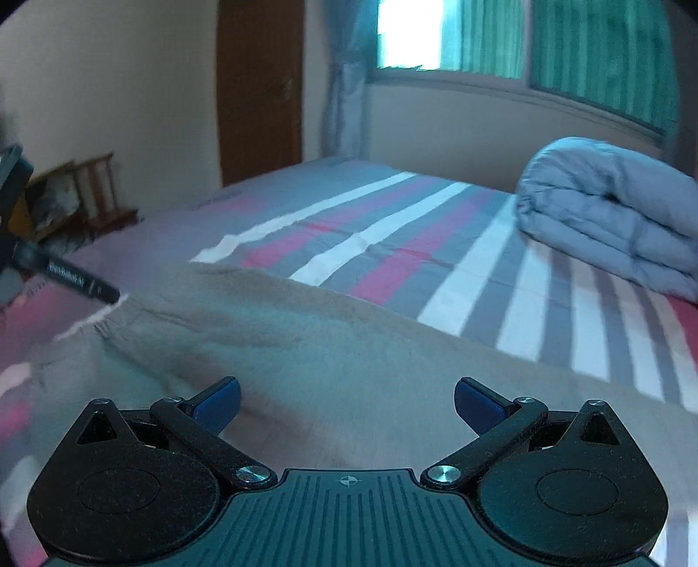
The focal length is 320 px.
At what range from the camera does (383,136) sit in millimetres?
1459

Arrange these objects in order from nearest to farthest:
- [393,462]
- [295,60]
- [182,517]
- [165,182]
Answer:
[182,517], [393,462], [295,60], [165,182]

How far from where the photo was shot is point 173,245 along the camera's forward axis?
1.711ft

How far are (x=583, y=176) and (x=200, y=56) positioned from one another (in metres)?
2.42

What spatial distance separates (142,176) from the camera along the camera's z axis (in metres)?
1.79

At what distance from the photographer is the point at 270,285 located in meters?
0.41

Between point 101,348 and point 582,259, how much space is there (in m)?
0.78

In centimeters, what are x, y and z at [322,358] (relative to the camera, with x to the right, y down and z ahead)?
(-2.7, 5.4, 30.8)

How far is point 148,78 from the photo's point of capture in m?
1.45

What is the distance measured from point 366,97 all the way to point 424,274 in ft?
4.52

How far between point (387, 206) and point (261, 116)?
1.55m

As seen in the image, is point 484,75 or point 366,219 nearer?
point 366,219

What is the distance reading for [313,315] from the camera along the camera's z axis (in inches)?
14.28

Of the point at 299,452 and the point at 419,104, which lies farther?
the point at 419,104

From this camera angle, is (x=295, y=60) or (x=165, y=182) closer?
(x=295, y=60)

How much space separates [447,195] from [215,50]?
213.5cm

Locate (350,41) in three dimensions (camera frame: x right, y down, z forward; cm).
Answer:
(0.1, -123.6, 116.9)

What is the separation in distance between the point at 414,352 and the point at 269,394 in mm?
145

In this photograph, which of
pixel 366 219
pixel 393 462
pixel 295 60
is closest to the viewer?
pixel 393 462

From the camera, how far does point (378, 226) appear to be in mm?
603

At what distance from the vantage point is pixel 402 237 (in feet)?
1.84

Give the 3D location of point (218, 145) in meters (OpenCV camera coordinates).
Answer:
(-1.005, -1.202, 2.125)

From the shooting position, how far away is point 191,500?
0.04 m
